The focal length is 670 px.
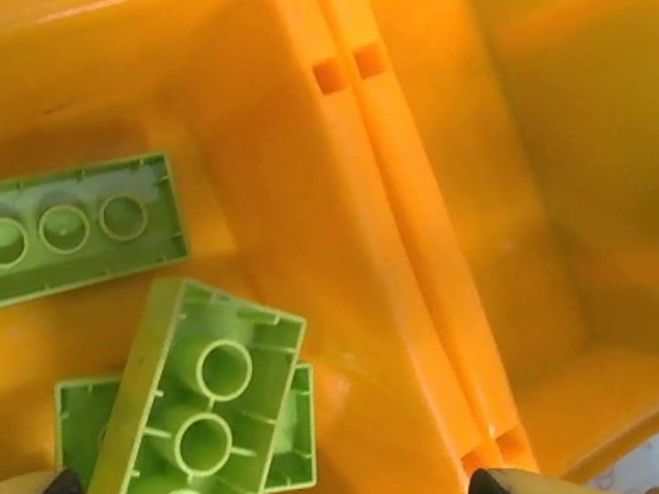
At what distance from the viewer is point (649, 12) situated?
200mm

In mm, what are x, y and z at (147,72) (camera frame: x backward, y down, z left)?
(-169, -45, 47)

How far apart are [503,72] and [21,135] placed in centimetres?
16.8

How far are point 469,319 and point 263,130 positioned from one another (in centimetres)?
6.4

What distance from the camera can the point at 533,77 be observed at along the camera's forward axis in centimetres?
23.8

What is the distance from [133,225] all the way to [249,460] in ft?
0.239

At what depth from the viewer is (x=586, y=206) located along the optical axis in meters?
0.244

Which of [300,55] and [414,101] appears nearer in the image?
[300,55]

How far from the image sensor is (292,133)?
147 millimetres

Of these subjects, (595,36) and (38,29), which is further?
(595,36)

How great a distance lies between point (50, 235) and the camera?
0.170 metres

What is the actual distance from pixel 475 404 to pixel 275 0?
9.5 centimetres

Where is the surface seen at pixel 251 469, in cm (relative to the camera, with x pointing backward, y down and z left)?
(-14.7, 5.0, 1.8)

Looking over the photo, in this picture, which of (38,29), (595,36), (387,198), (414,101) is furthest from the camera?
(414,101)

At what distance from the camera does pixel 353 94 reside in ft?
0.456

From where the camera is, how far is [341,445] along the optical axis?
190 mm

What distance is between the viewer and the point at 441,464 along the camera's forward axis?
14.7 cm
